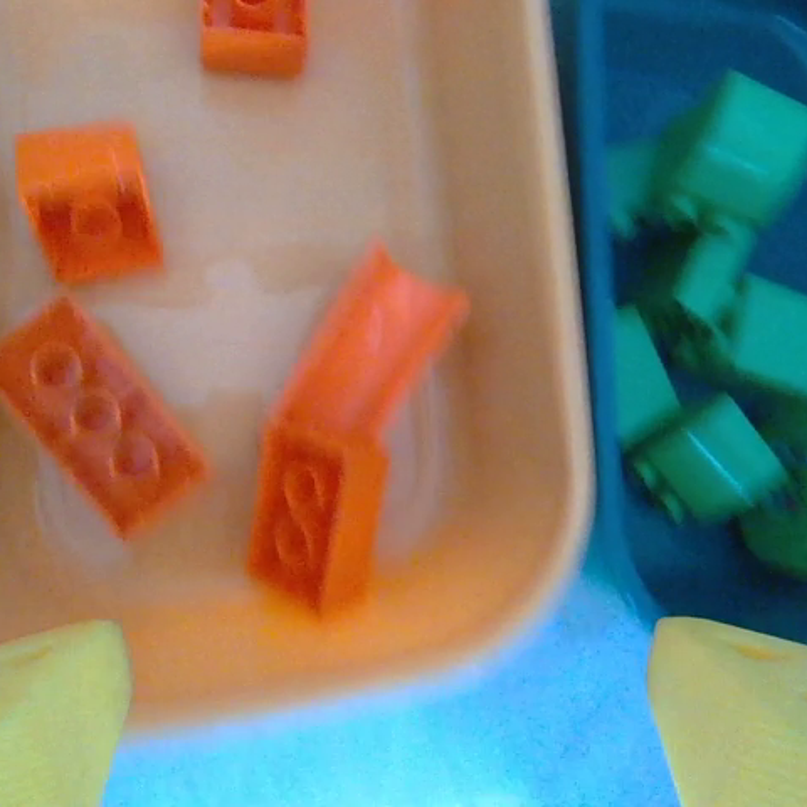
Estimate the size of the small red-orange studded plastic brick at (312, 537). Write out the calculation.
Physical size ≈ 4.8 cm
Edges: (302, 599), (330, 432)
Size in the image = √((330 - 302)² + (599 - 432)²) = 169 px
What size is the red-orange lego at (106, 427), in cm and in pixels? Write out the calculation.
Physical size ≈ 6.4 cm
Edges: (18, 328), (172, 501)
Size in the image = √((172 - 18)² + (501 - 328)²) = 232 px
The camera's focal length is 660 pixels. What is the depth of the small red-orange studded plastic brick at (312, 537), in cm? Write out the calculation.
Distance = focal length × physical size / size in the image = 660 × 4.8 / 169 = 18.7 cm
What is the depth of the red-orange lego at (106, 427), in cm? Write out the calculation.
Distance = focal length × physical size / size in the image = 660 × 6.4 / 232 = 18.2 cm
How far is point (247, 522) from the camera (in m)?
0.208
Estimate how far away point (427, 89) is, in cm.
22.2
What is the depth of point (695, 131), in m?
0.196
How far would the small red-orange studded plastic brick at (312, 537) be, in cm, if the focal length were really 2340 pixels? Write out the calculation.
Distance = focal length × physical size / size in the image = 2340 × 4.8 / 169 = 66.5 cm
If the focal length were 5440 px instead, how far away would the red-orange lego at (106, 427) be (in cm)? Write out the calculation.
Distance = focal length × physical size / size in the image = 5440 × 6.4 / 232 = 150.1 cm
